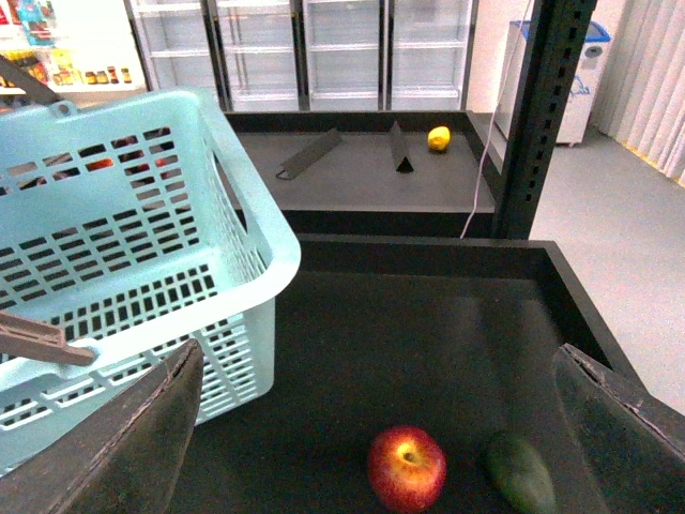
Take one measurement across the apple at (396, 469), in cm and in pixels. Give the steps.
True span ≈ 7.8 cm
Edge pixels: (368, 469), (446, 469)
Span in the image = 446 - 368 = 78 px
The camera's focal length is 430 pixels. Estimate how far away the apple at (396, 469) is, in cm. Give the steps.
Depth = focal length × true span / span in the image = 430 × 7.8 / 78 = 43.0 cm
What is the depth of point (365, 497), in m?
0.453
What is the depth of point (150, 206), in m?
0.446
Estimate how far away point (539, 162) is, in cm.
69.0
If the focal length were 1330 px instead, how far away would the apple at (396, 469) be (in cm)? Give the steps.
Depth = focal length × true span / span in the image = 1330 × 7.8 / 78 = 133.0 cm
